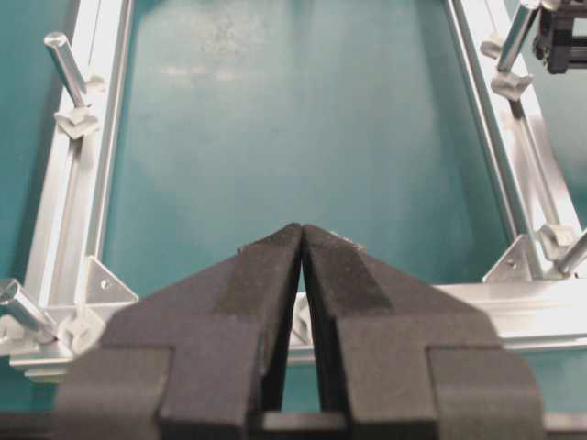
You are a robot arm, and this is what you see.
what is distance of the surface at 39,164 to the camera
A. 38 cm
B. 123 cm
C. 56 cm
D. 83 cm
A
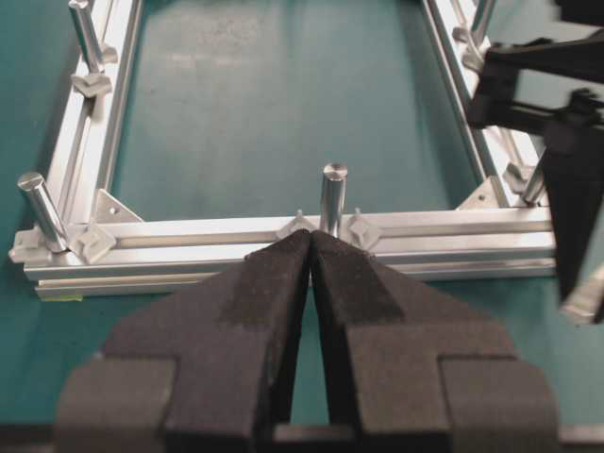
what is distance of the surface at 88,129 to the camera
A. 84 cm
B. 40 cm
B
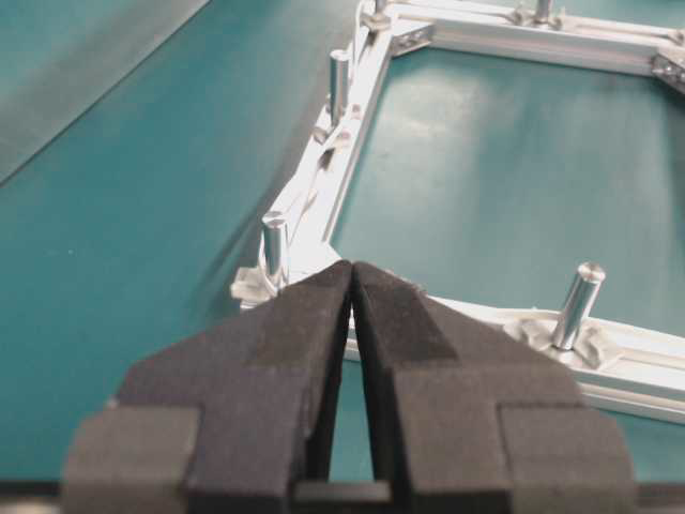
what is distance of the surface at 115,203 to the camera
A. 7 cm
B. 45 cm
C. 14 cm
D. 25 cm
B
